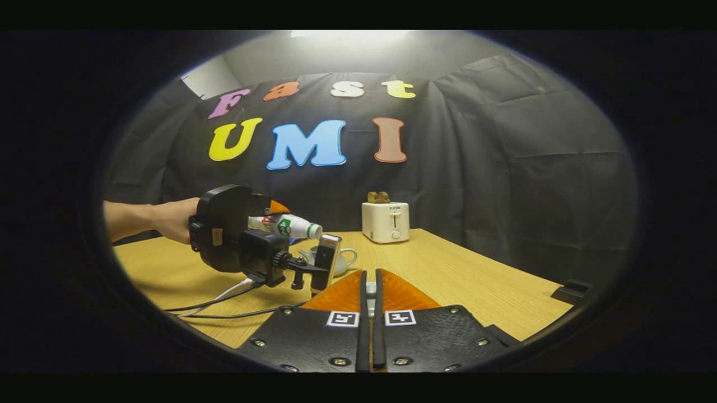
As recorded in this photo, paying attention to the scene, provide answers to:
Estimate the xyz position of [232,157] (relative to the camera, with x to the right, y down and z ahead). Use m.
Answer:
(-0.680, -0.298, 0.747)

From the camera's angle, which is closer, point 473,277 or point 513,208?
point 473,277

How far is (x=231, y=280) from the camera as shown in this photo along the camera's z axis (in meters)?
0.27

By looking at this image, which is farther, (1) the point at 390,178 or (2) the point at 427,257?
(1) the point at 390,178

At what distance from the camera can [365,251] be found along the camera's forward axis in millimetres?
508

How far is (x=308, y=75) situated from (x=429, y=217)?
1307 mm

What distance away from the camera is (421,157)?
2.660ft

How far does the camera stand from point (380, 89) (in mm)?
857

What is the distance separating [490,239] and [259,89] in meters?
1.64

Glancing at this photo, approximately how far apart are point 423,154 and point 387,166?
0.664 ft

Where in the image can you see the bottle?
[285,225]

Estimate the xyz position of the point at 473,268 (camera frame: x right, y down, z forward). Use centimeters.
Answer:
(23.7, 14.9, 29.8)

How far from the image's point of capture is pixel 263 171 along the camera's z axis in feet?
2.52

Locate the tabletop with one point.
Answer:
(448, 280)

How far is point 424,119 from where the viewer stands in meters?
0.82

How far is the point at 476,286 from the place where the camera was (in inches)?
8.82

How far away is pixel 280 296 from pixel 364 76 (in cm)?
133.7

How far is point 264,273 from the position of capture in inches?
7.10
